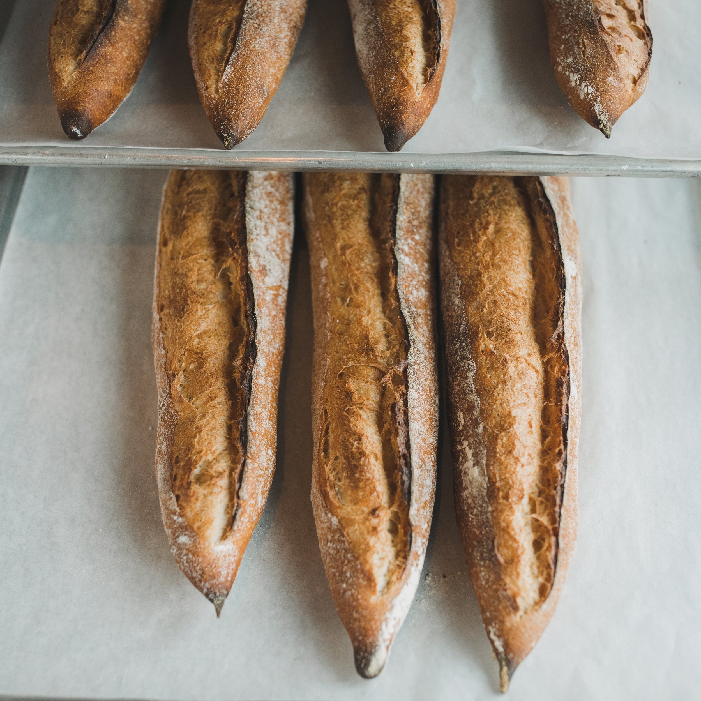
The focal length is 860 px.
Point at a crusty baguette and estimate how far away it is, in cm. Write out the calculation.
Position in the image: (512, 393)
Endpoints: (505, 179), (505, 687)
Span in pixels = 687 - 179 = 508 px
Actual span ~ 28.0 cm
Depth = focal length * actual span / span in pixels = 860 * 28.0 / 508 = 47.4 cm
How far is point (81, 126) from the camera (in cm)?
46.0
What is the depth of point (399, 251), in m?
0.503
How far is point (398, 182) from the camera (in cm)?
52.0
